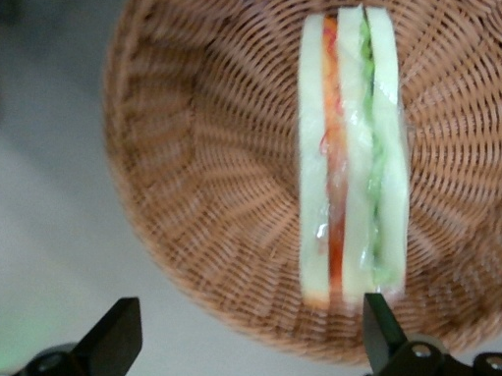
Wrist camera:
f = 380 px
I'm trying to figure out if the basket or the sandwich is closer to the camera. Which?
Should be the sandwich.
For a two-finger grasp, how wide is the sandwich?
51 millimetres, roughly.
